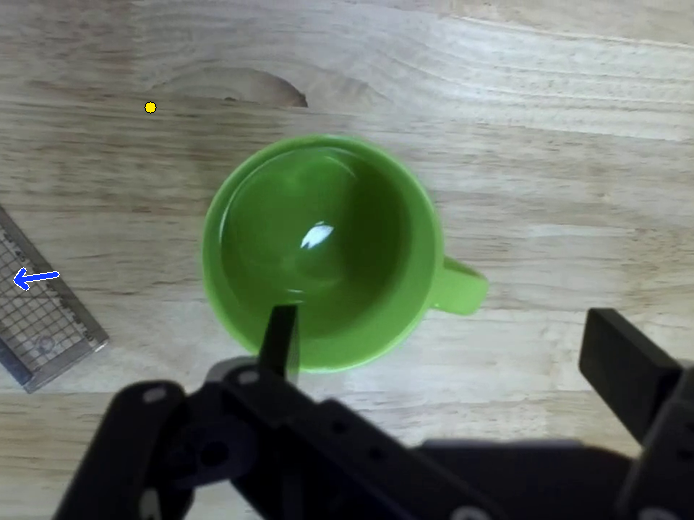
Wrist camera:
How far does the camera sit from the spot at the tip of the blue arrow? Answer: approximately 0.257 m
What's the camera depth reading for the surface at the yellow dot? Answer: approximately 0.252 m
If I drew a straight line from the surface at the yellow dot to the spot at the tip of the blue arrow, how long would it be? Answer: approximately 0.106 m
